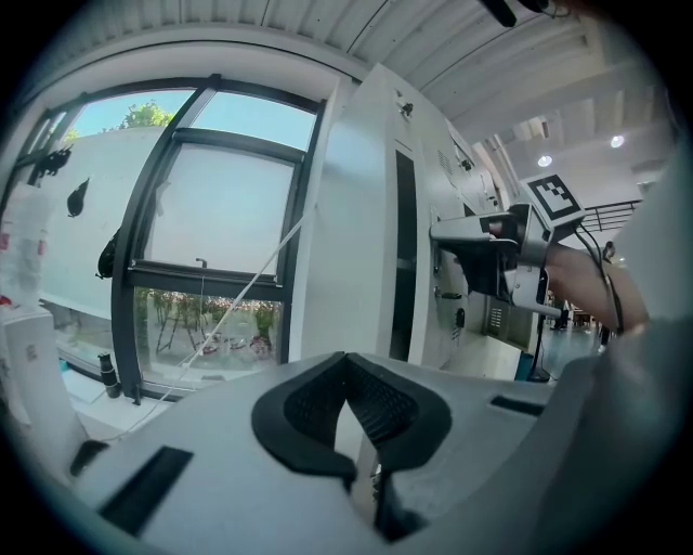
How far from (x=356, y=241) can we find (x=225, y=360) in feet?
3.17

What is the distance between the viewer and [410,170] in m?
0.29

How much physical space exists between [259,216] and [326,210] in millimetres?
529

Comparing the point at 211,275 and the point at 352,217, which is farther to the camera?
the point at 211,275

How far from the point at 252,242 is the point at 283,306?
1.243 ft

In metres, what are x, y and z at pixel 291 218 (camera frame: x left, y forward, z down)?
(0.307, 0.869, -0.311)

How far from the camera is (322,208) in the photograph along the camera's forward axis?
55.6cm

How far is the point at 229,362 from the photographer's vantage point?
28.68 inches

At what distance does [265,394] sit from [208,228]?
967mm

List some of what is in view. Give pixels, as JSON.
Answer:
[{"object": "window", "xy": [218, 229]}]

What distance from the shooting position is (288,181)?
0.90 meters

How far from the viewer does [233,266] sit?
738 millimetres

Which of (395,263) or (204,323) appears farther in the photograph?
(204,323)

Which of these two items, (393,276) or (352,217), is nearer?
(393,276)

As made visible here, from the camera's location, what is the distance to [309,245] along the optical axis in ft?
2.11

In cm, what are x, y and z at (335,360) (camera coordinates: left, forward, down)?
(0.7, 9.5, 5.4)

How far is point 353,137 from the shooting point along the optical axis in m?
0.40

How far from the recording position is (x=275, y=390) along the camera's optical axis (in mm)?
60
